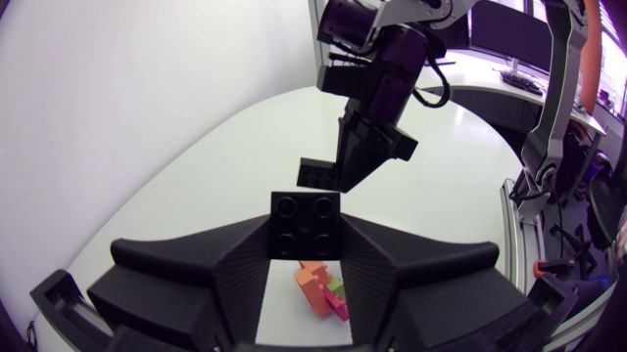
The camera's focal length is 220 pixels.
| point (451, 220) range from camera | 0.33 meters. |
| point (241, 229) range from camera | 0.08 meters. |
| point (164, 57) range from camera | 0.52 meters. |
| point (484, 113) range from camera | 0.85 meters. |
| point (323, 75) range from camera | 0.21 meters. |
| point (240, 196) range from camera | 0.46 meters. |
